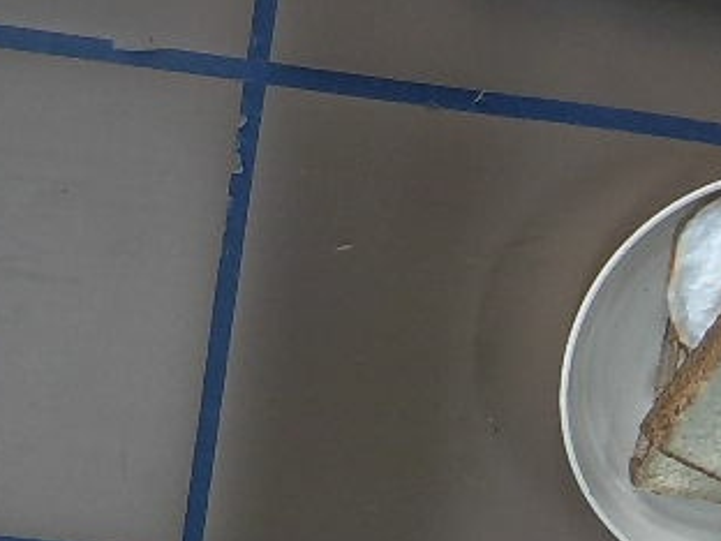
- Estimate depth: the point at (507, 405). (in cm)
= 51.8
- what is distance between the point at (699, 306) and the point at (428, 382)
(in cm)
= 12.6
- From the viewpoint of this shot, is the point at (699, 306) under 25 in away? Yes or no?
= Yes
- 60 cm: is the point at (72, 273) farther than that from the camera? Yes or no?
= No
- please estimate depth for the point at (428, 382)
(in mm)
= 512
